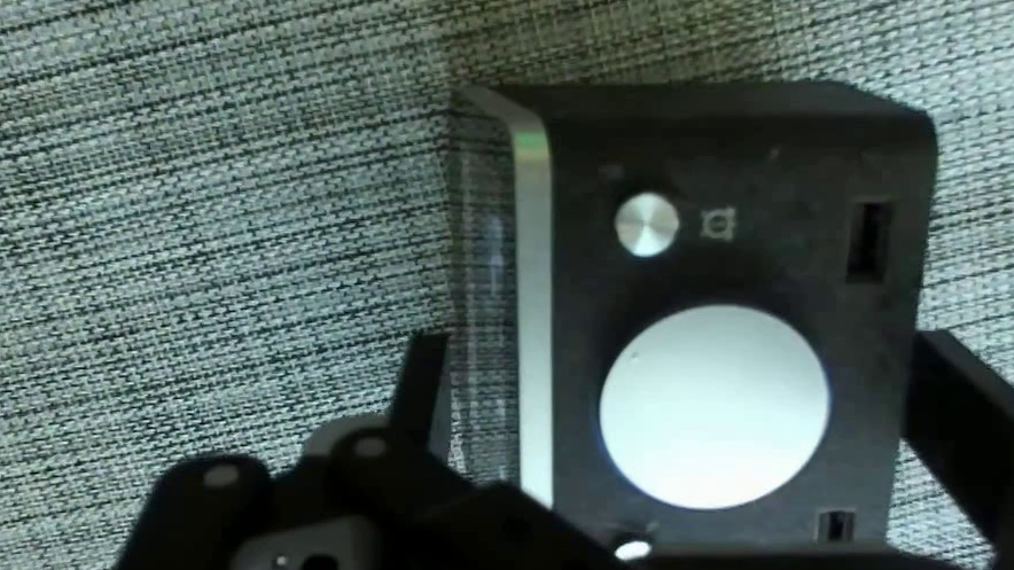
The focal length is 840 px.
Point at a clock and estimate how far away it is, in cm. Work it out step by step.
Position in the image: (733, 282)
Opposite edges: (517, 319), (915, 314)
Span in pixels = sqrt((915 - 517)^2 + (319 - 314)^2) = 398 px
Real span: about 6.8 cm
Distance = focal length * real span / span in pixels = 840 * 6.8 / 398 = 14.4 cm
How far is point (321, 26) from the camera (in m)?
0.190
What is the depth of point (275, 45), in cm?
19.1
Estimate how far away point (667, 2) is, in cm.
19.0
